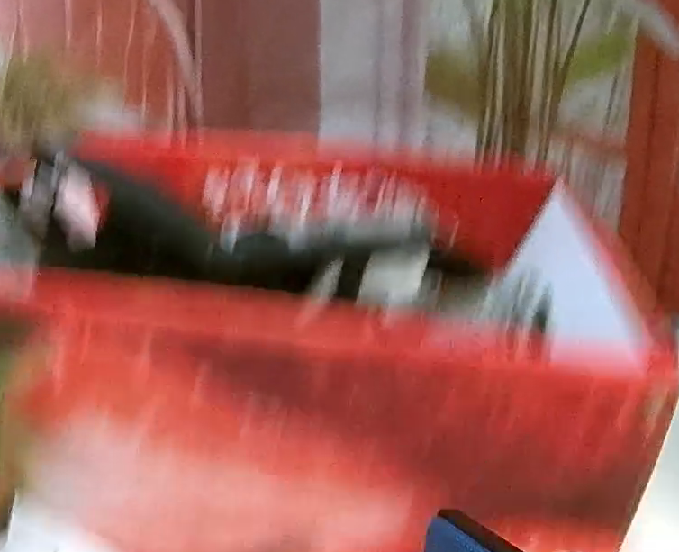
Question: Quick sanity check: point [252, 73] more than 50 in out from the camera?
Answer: No

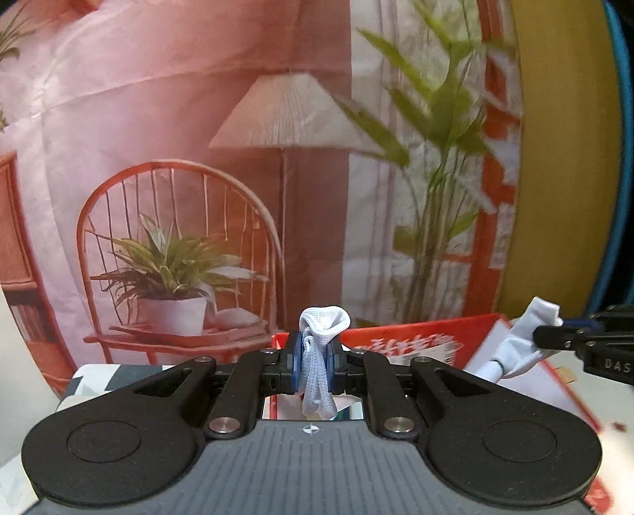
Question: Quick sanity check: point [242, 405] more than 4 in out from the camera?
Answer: No

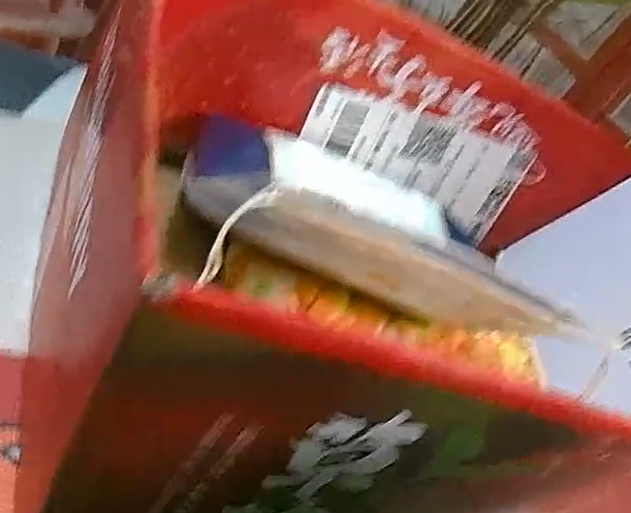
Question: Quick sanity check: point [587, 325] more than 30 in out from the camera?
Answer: No

